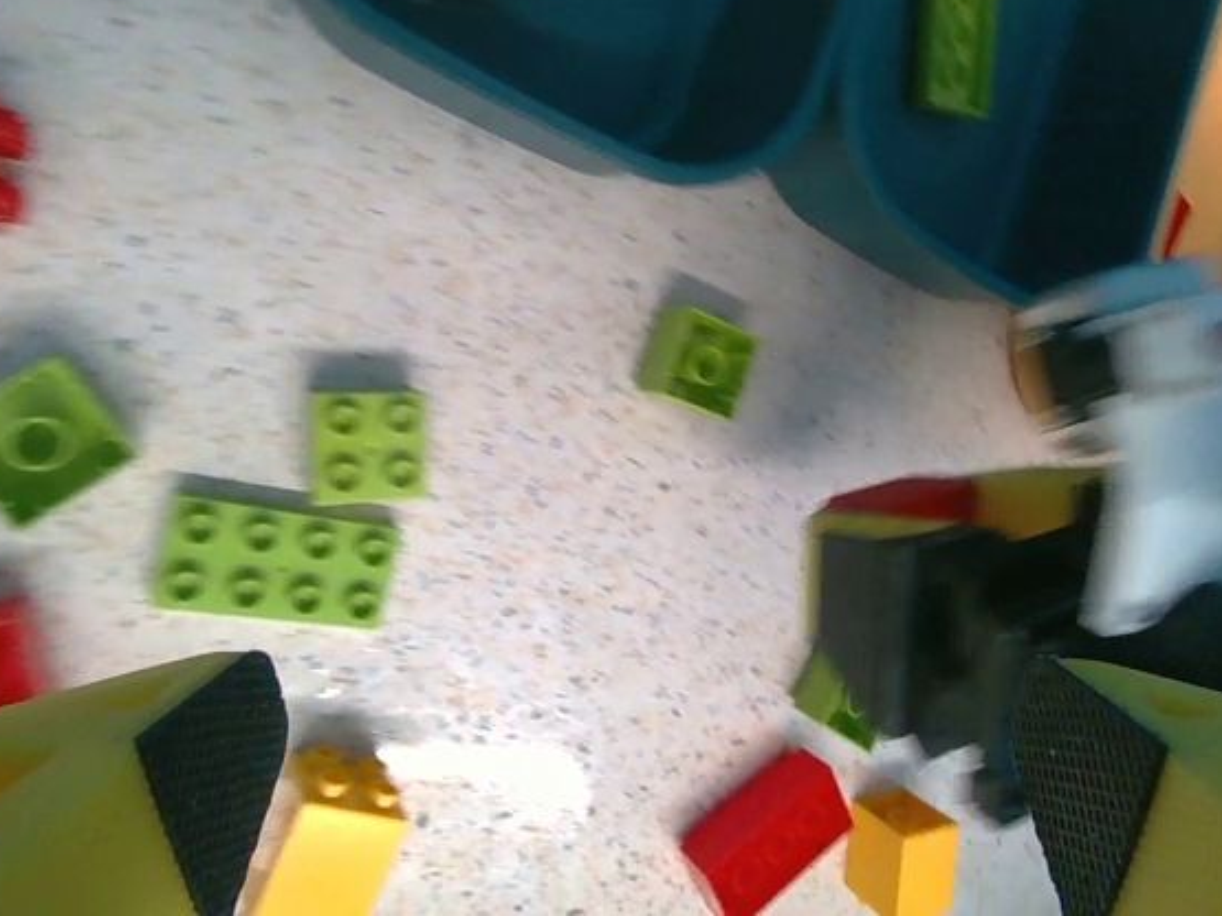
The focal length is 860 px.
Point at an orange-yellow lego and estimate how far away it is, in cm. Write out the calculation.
Location: (351, 826)
Edge pixels: (290, 830), (394, 856)
Apparent span = sqrt((394 - 290)**2 + (856 - 830)**2) = 107 px
Actual span ~ 3.1 cm
Depth = focal length * actual span / apparent span = 860 * 3.1 / 107 = 24.9 cm
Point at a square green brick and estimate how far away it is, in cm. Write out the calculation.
Location: (36, 441)
Edge pixels: (0, 386), (70, 498)
Apparent span = sqrt((70 - 0)**2 + (498 - 386)**2) = 132 px
Actual span ~ 3.1 cm
Depth = focal length * actual span / apparent span = 860 * 3.1 / 132 = 20.2 cm
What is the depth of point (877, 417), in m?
0.36
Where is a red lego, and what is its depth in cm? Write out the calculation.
Location: (780, 822)
Edge pixels: (733, 795), (800, 871)
Apparent span = sqrt((800 - 733)**2 + (871 - 795)**2) = 101 px
Actual span ~ 3.7 cm
Depth = focal length * actual span / apparent span = 860 * 3.7 / 101 = 31.5 cm
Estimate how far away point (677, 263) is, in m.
0.31
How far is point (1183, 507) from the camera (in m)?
0.18
